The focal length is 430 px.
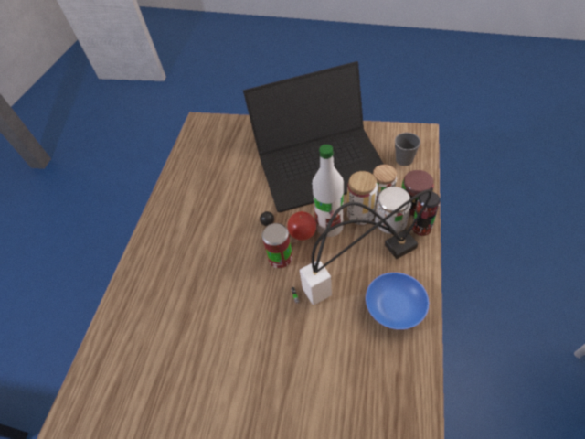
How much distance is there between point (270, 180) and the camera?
1.325 m

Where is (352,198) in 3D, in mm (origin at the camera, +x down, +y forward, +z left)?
(-54, 1131, -156)

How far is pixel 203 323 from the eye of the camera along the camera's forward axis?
3.557 feet

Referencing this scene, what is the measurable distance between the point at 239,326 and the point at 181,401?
0.687ft

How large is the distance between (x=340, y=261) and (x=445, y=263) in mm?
1170

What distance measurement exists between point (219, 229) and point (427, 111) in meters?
2.007

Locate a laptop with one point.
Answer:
(306,126)

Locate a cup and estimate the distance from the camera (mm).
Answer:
(406, 143), 1321 mm

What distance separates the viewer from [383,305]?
1062 millimetres

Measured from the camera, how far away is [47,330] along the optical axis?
6.977ft

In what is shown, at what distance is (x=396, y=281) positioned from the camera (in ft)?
3.557

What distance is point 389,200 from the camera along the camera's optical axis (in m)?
1.121

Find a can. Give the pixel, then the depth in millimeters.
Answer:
(428, 214), 1089 millimeters

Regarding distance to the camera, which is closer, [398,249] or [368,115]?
[398,249]

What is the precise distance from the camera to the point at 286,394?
0.965m

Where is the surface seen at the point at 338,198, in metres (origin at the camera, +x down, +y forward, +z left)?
(-0.051, 1.079, -0.115)

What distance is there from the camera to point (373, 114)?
2.812m

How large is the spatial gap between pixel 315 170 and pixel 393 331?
21.30 inches

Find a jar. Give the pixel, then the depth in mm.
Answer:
(363, 194), 1103 mm

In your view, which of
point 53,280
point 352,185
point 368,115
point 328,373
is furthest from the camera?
point 368,115
